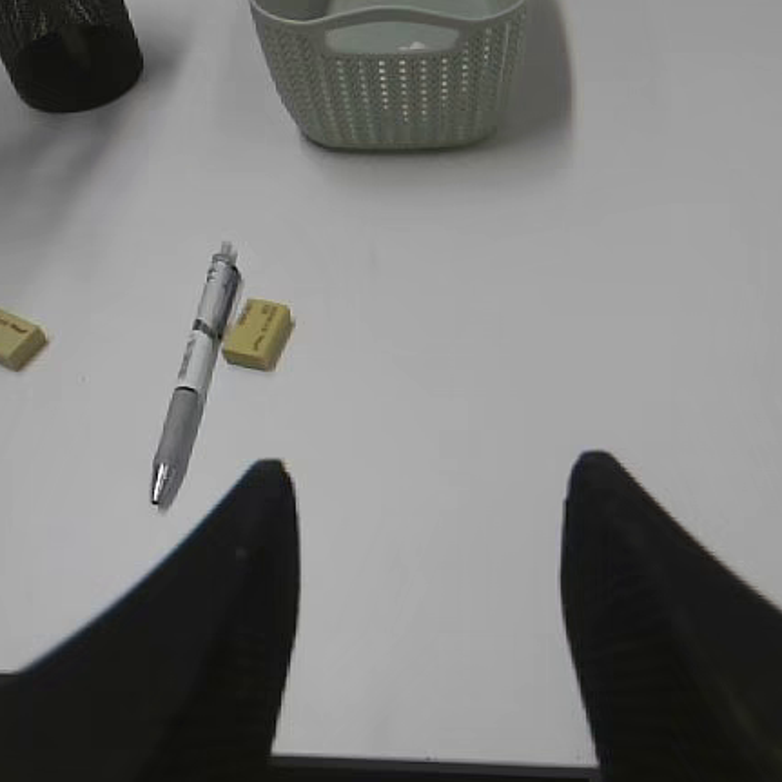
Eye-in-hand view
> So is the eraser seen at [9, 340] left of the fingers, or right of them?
left
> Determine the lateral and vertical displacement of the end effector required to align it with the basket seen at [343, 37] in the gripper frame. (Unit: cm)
left: 3.8 cm / up: 2.6 cm
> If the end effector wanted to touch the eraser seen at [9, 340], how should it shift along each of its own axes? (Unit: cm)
left: 18.7 cm / down: 9.5 cm / forward: 27.5 cm
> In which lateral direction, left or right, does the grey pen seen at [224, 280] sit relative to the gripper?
left
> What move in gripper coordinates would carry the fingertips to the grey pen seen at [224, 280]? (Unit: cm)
left: 9.6 cm / down: 7.9 cm / forward: 30.6 cm
